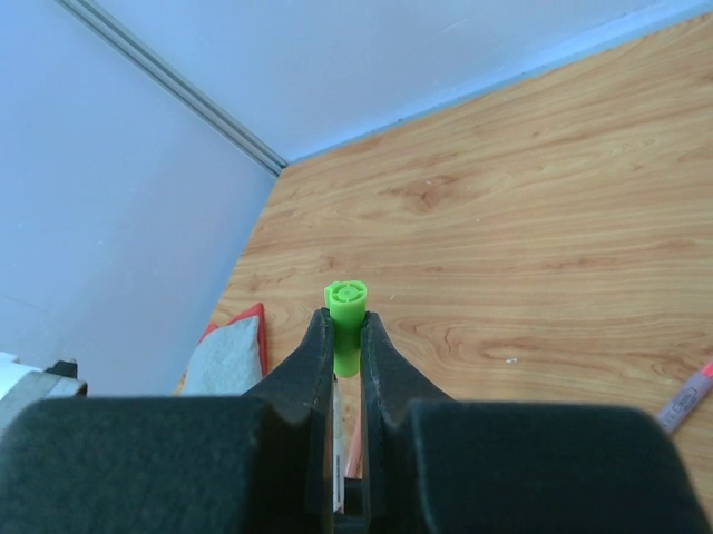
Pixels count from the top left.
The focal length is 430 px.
> What distance separates pixel (222, 83) from the camera, in cm?
The camera is 77.8 cm from pixel (222, 83).
> How far away from the viewer does pixel (296, 358) sit, in cm?
It's 10.0 cm away.
> Who is nearer to the camera, pixel (682, 434) or pixel (510, 317)?
The nearer one is pixel (682, 434).
> how far away is pixel (296, 358) from pixel (635, 211)
I need it in cm.
35.1 cm
> What's the camera depth reading for pixel (56, 18), in cm?
The depth is 68.7 cm.
> How far away from the viewer does pixel (387, 101) sit, in cm?
Roughly 67.8 cm from the viewpoint.
